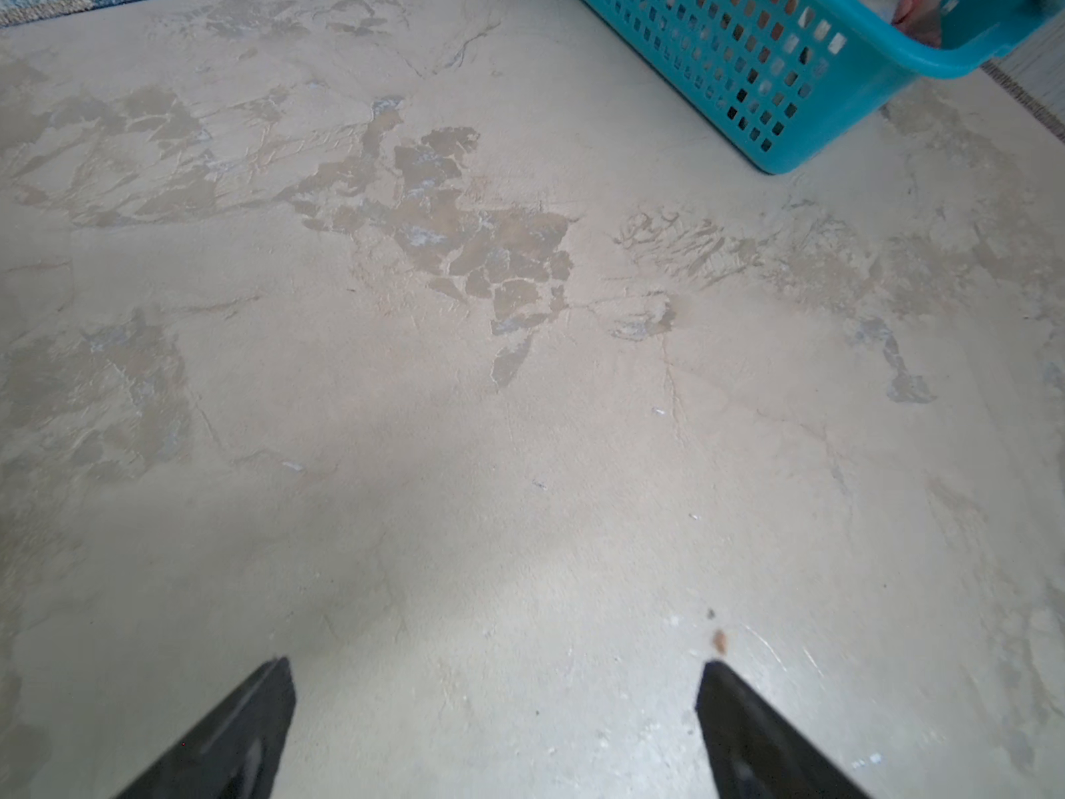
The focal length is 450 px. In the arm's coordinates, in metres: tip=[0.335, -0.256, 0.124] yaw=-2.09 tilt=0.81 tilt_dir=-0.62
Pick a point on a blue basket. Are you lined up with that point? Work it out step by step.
Blue basket: pixel (784, 68)
Going straight down, the gripper lands at: (464, 596)
Error right in the image: about 0.182 m
Error up in the image: about 0.265 m
Image right, in the arm's axes = (cos(yaw), sin(yaw)) = (cos(-2.09), sin(-2.09)) = (-0.496, -0.868)
Image up, in the arm's axes = (-sin(yaw), cos(yaw)) = (0.868, -0.496)
Move = error right * image right + error up * image up = 0.182 * (-0.496, -0.868) + 0.265 * (0.868, -0.496) = (0.140, -0.289) m
Target = tip + move = (0.335, -0.256) + (0.140, -0.289) = (0.475, -0.545) m
Distance to move = sqrt(0.140^2 + (-0.289)^2) = 0.321 m
Lined up (within 0.02 m)? 0.321 >= 0.02, so no
